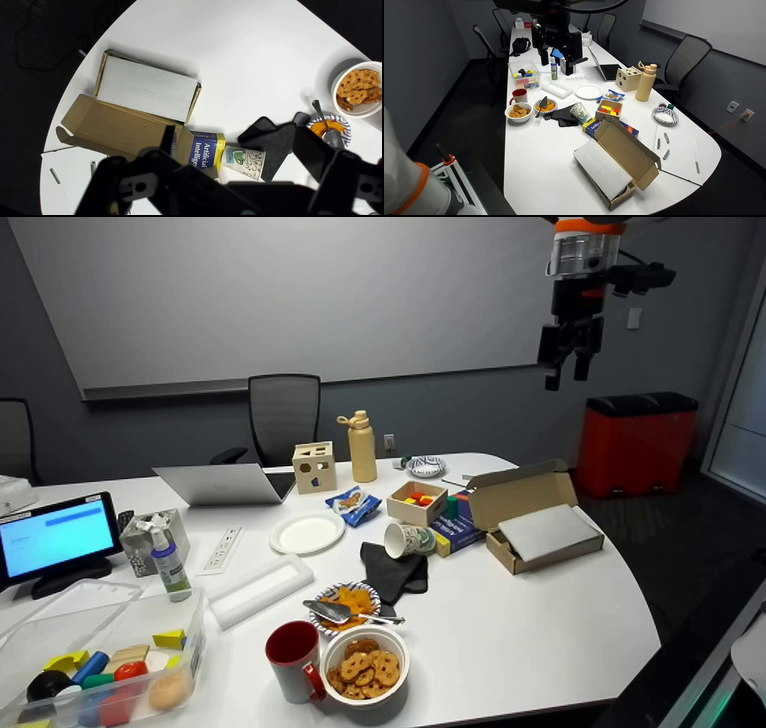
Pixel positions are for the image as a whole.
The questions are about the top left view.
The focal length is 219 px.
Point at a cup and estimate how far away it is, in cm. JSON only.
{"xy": [244, 161], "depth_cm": 61.2}
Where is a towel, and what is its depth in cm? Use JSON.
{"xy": [275, 143], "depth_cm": 65.3}
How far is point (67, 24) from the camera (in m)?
1.286
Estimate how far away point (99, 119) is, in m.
0.561
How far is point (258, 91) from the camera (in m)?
0.627
